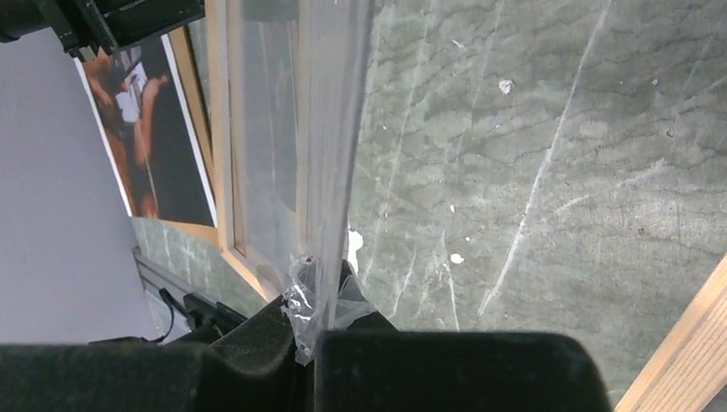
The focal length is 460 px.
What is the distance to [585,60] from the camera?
0.572 feet

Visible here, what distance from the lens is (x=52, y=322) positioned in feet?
2.112

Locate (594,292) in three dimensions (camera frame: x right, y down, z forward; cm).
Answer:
(10.0, 3.7, 20.0)

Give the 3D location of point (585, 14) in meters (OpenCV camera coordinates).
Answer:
(0.081, -0.070, 0.169)

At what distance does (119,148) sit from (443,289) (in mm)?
516

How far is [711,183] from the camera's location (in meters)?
0.159

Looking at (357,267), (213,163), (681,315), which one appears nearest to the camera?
(681,315)

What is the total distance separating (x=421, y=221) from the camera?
25.9 cm

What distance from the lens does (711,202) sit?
0.526 feet

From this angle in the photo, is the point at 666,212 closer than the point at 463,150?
Yes

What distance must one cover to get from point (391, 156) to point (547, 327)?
119mm

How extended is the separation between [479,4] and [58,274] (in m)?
0.688

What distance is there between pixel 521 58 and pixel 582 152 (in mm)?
46

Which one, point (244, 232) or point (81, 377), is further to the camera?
point (244, 232)

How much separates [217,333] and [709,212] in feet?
1.552

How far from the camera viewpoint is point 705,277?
169 millimetres

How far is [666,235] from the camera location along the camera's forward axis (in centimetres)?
17.4

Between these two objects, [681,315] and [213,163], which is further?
[213,163]

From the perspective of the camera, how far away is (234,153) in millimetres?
379

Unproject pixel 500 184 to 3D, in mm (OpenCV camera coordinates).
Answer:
(64, -10, 216)

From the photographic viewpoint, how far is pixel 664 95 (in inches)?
6.31

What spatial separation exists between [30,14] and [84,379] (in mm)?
323

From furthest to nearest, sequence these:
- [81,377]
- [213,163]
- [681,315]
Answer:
[213,163]
[681,315]
[81,377]
